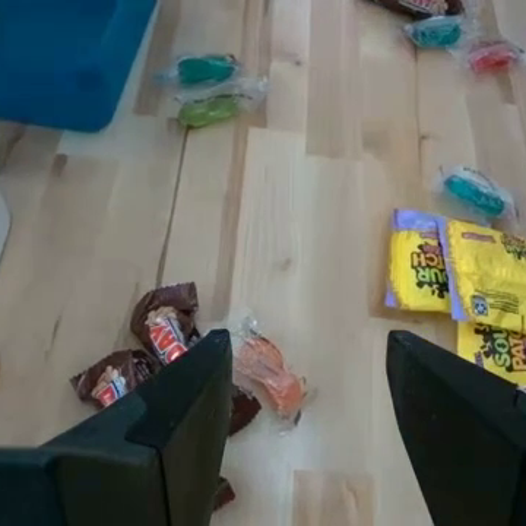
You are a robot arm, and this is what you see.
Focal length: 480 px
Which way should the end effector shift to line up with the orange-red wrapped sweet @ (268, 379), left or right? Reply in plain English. To center on the orange-red wrapped sweet @ (268, 379), the arm must translate left.
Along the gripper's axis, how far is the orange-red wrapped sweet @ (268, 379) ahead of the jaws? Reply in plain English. Only counting the approach direction, the orange-red wrapped sweet @ (268, 379) is forward of the fingertip plane by 0.130 meters.
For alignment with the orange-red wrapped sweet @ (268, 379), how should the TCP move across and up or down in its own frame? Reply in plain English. The in-plane displacement from the gripper axis to the orange-red wrapped sweet @ (268, 379) amounts to 0.011 meters left and 0.093 meters down.
